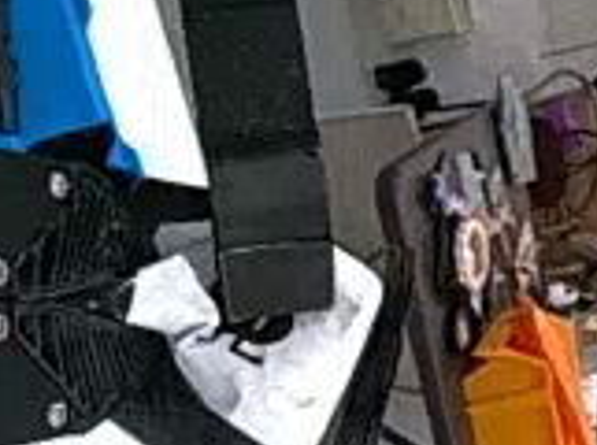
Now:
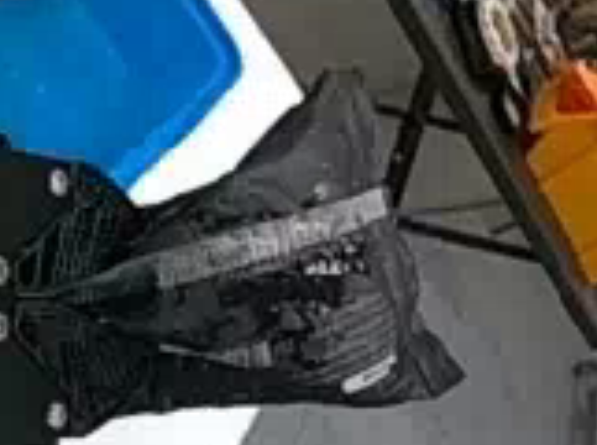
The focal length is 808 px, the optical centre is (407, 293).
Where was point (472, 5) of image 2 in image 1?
[455, 221]
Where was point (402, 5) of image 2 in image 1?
[387, 204]
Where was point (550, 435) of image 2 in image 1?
out of view
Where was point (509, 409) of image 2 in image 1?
out of view
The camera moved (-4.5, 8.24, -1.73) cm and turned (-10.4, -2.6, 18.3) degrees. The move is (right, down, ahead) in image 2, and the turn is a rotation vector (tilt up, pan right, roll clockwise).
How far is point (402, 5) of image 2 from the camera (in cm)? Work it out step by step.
In image 1: (387, 204)
Lens distortion: small
With the camera's turn undone = (387, 204) rotated by (10.4, 2.6, -18.3) degrees = (371, 59)
Shift in y = 59 − 5 = 54 px
Pixels from centre = 59 − 293 = -234 px
Depth = (focal length × move down − pixels from centre × move ahead) / shift = (808 × 8.24 − (-234) × (-1.73)) / 54 = (6657.92 − 404.82) / 54 = 6253.1 / 54 = 115.8 cm
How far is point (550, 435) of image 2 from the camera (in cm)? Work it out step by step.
In image 1: out of view, so can't triangulate
Depth ≈ 306.2 cm
